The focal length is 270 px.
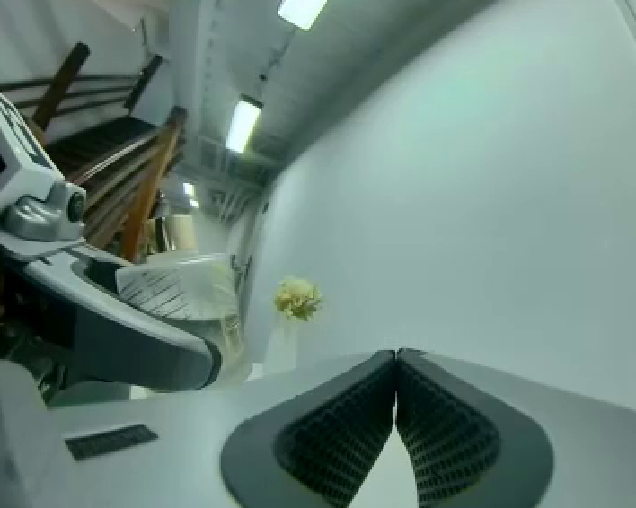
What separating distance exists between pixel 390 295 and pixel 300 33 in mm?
1754

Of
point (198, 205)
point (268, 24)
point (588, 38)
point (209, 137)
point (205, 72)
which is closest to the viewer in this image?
point (588, 38)

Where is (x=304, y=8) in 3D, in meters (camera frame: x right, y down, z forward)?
(-0.138, -1.094, 0.960)

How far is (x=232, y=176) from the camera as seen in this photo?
4358 millimetres

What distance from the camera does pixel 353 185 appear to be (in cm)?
126.5

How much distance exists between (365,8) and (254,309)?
8.293ft

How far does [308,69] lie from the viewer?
1.82 meters

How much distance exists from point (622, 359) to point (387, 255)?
701 millimetres

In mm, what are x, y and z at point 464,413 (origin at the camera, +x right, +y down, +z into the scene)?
(39, 48, 67)

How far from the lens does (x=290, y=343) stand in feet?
2.59

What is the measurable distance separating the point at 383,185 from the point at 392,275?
0.38 metres

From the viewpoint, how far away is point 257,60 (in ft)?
6.15

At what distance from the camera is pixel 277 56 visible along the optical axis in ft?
5.79

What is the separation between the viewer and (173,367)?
0.13m

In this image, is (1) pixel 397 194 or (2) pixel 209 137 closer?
(1) pixel 397 194

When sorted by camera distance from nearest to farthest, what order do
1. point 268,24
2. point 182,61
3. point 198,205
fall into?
point 268,24, point 182,61, point 198,205

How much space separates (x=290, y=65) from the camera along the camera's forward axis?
6.013 feet

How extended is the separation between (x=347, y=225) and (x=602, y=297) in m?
1.00

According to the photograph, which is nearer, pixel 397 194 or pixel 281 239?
pixel 397 194

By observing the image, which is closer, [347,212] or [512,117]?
[512,117]

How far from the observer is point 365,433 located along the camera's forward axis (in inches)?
3.76

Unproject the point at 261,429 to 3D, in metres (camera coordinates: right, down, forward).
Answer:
(-0.017, 0.046, 0.069)

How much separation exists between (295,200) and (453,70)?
159.2 cm
